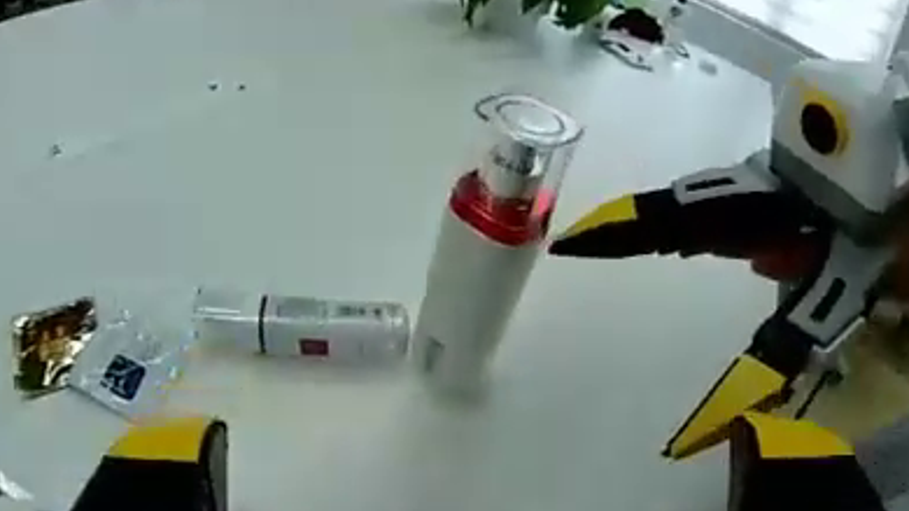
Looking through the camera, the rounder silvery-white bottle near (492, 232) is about 20.1 cm away.
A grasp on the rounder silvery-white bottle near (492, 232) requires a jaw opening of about 4.3 cm.
